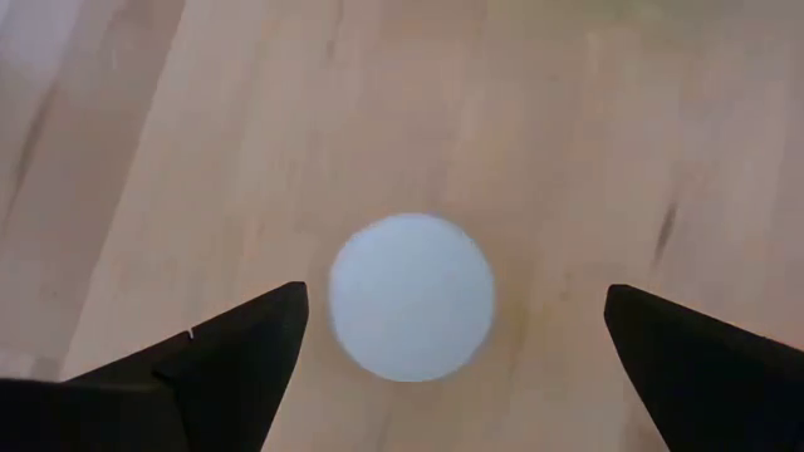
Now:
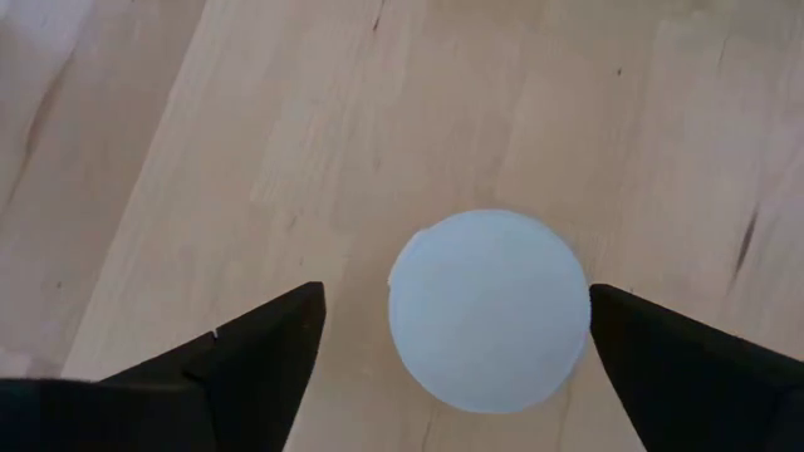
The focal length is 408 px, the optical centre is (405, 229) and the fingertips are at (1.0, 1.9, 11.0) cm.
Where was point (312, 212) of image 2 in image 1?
[278, 219]
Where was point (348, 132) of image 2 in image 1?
[309, 143]
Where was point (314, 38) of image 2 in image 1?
[278, 54]
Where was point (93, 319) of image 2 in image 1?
[87, 322]
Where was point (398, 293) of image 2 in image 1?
[337, 290]
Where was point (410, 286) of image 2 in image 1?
[343, 283]
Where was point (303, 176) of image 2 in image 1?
[270, 185]
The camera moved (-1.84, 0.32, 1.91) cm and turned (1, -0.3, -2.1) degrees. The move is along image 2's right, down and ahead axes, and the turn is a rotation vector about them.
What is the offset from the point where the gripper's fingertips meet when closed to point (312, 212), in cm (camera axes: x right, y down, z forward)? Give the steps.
Match in image 1: (278, 219)
Lens distortion: small
Corrected for the turn = (278, 219) rotated by (-1, 0.3, 2.1) degrees = (281, 222)
Parallax in x = 281 - 312 = -31 px
Pixels from centre = 281 - 405 = -124 px
Depth = (focal length · move right - pixels from centre · move ahead) / parallax = (408 · (-1.84) - (-124) · 1.91) / (-31) = (-750.72 - (-236.84)) / (-31) = -513.88 / (-31) = 16.6 cm
Right of the camera = (x - centre x) · depth / focal length = (312 - 405) · 16.6 / 408 = -3.8 cm
Down from the camera = (y - centre y) · depth / focal length = (212 - 229) · 16.6 / 408 = -0.7 cm
From the fingertips = (right, down, depth) - fingertips = (-3.8, -0.7, 16.6) - (1.0, 1.9, 11.0) = (-4.8, -2.6, 5.6) cm
Is that point where the fingertips would close? no
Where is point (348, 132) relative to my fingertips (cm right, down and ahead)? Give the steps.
Match in image 1: (309, 143)
Lens distortion: small
Corrected for the turn = (309, 143) rotated by (-1, 0.3, 2.1) degrees = (315, 147)
Parallax in x = 315 - 348 = -33 px
Pixels from centre = 315 - 405 = -90 px
Depth = (focal length · move right - pixels from centre · move ahead) / parallax = (408 · (-1.84) - (-90) · 1.91) / (-33) = (-750.72 - (-171.9)) / (-33) = -578.82 / (-33) = 17.5 cm
Right of the camera = (x - centre x) · depth / focal length = (348 - 405) · 17.5 / 408 = -2.4 cm
Down from the camera = (y - centre y) · depth / focal length = (132 - 229) · 17.5 / 408 = -4.2 cm
From the fingertips = (right, down, depth) - fingertips = (-2.4, -4.2, 17.5) - (1.0, 1.9, 11.0) = (-3.4, -6.1, 6.5) cm
Is that point where the fingertips would close? no
